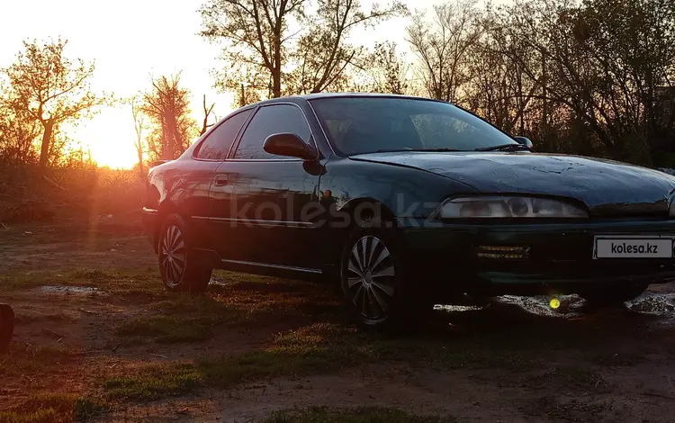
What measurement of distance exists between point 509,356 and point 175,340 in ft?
6.95

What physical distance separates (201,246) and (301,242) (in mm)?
1439

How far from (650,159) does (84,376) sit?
2354 centimetres

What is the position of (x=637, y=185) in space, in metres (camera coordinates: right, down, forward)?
(1.72, -0.15, 4.34)

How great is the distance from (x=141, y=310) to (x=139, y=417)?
121 inches

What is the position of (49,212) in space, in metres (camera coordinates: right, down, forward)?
(-6.55, 0.03, 17.25)

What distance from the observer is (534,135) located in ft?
95.3

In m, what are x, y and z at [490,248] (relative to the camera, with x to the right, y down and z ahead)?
(0.82, 0.20, 4.07)

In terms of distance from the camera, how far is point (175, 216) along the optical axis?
665 cm

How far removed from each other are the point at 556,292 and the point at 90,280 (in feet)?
17.1

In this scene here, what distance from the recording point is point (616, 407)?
3062 millimetres

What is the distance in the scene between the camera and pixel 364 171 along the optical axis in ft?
15.5

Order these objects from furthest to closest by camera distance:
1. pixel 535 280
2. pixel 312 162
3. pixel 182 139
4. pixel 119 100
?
pixel 182 139 → pixel 119 100 → pixel 312 162 → pixel 535 280

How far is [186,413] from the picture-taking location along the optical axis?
3104mm

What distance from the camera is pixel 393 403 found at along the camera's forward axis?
10.5 ft

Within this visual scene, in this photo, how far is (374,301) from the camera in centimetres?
460

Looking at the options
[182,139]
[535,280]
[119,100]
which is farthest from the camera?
[182,139]

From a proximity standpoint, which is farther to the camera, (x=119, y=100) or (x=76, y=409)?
(x=119, y=100)

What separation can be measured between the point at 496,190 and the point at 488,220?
0.17 meters

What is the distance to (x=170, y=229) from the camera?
6758 millimetres

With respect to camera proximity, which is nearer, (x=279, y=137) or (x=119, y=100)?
(x=279, y=137)

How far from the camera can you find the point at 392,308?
4430 millimetres

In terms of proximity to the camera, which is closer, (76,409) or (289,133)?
(76,409)
